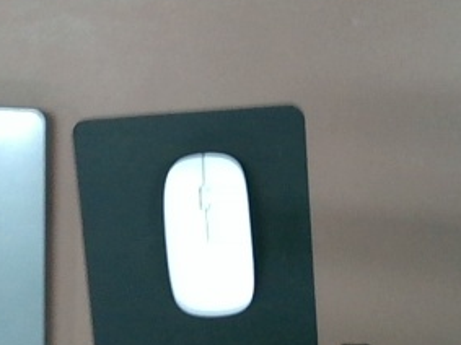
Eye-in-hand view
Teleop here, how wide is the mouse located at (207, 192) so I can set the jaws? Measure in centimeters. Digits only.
5.8
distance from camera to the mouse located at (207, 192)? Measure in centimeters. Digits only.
42.7
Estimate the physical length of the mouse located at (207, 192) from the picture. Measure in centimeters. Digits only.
11.3
